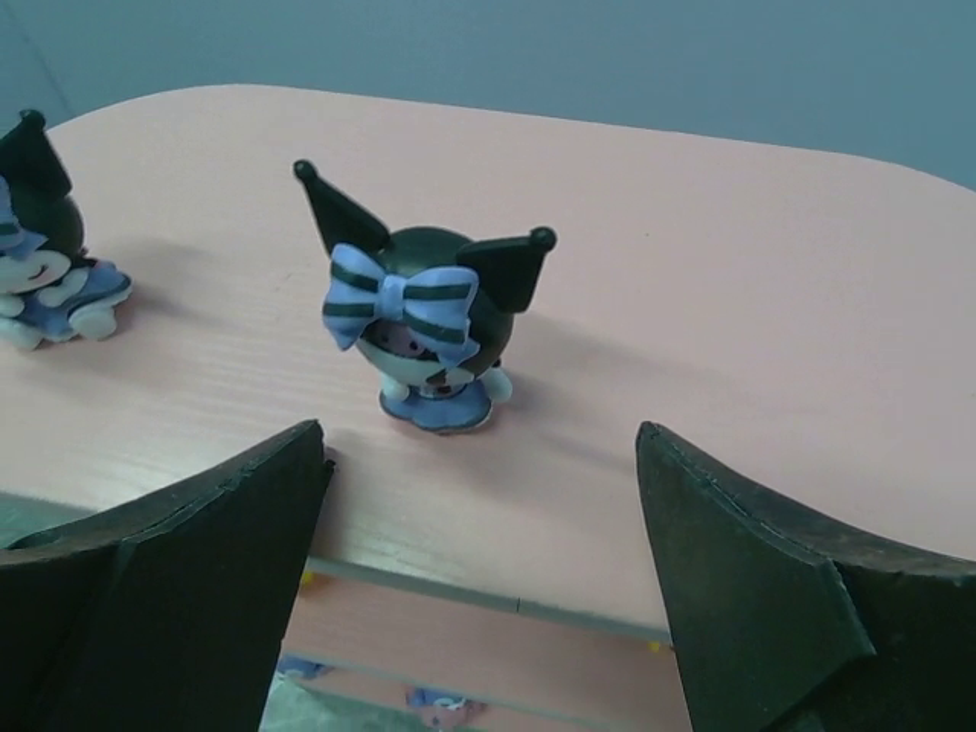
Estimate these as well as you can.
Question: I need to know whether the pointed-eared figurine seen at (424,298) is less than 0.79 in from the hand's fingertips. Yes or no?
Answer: No.

